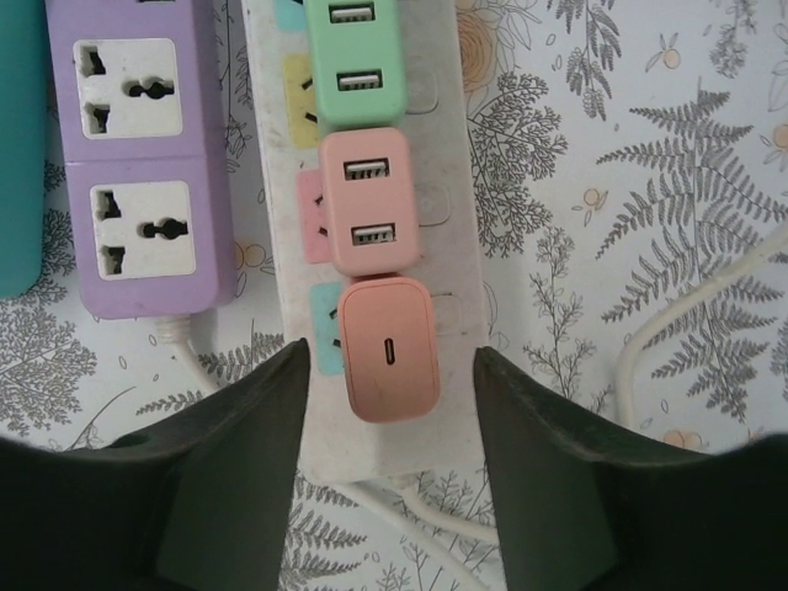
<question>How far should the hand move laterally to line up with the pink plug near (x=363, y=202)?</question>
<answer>Left 0.7 cm.</answer>
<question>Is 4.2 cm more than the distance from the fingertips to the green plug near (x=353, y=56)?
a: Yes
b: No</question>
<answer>b: No</answer>
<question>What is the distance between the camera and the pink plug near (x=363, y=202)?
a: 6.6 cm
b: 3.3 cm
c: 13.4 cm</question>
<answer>c: 13.4 cm</answer>
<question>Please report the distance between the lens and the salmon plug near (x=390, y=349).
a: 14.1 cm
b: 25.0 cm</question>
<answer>a: 14.1 cm</answer>
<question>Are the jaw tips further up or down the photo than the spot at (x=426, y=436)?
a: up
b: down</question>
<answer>a: up</answer>
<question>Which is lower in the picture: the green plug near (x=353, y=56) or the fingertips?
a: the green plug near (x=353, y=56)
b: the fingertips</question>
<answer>b: the fingertips</answer>
